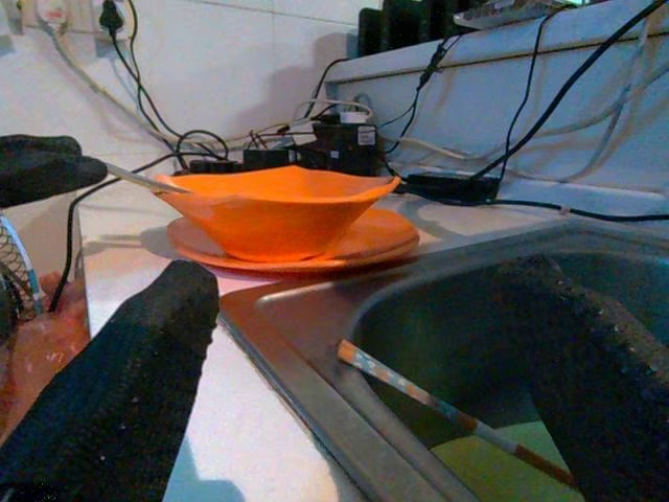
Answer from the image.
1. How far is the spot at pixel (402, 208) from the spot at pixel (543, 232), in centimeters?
approximately 19 centimeters
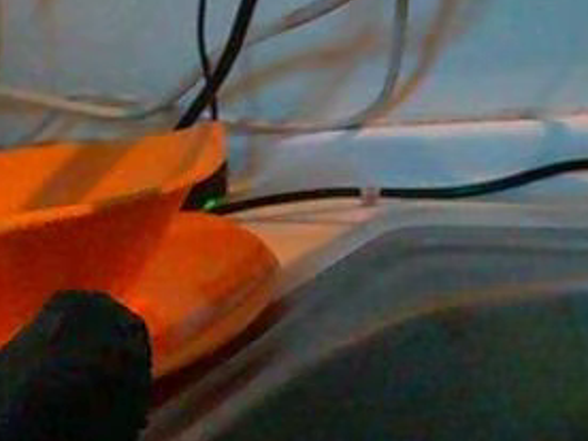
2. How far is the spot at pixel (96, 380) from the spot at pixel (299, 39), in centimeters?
approximately 41 centimeters
